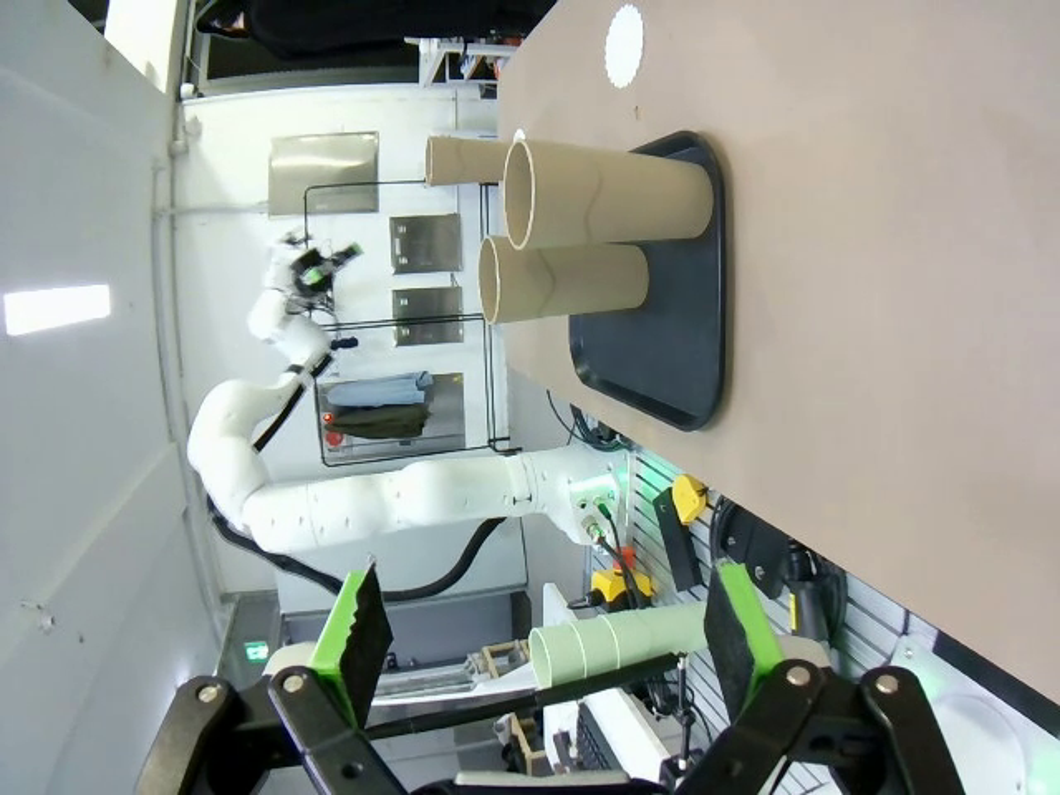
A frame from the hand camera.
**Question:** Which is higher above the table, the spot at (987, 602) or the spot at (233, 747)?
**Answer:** It's the spot at (233, 747).

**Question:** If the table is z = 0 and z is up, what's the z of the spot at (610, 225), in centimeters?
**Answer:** It's 9.2 centimeters up.

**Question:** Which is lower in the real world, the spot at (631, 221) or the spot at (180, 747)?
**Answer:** It's the spot at (631, 221).

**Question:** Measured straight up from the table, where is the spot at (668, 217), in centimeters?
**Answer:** It's 4.1 centimeters up.

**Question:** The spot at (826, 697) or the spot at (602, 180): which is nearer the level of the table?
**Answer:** The spot at (602, 180) is lower.

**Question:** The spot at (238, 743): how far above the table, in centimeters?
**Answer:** It's 32.7 centimeters up.

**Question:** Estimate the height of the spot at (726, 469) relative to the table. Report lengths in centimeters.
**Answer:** It's 0.0 centimeters up.

